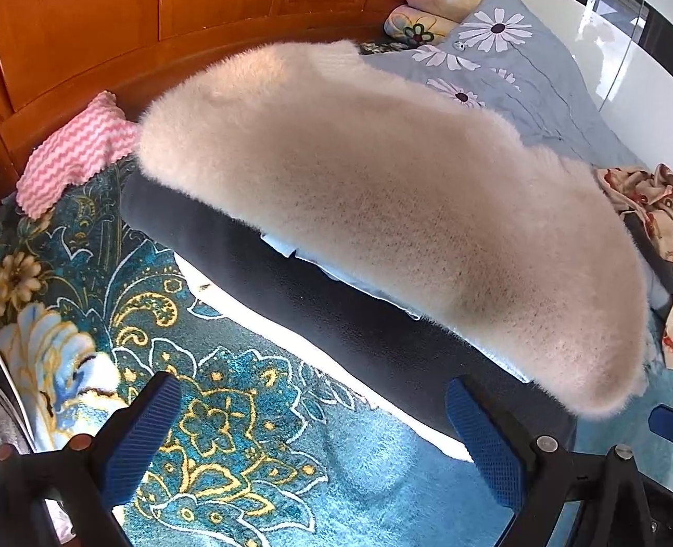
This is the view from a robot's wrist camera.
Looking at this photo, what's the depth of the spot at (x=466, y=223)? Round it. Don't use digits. Thirteen centimetres.
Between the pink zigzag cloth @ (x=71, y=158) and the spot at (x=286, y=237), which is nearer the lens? The spot at (x=286, y=237).
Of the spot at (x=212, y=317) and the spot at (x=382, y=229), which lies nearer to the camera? The spot at (x=382, y=229).
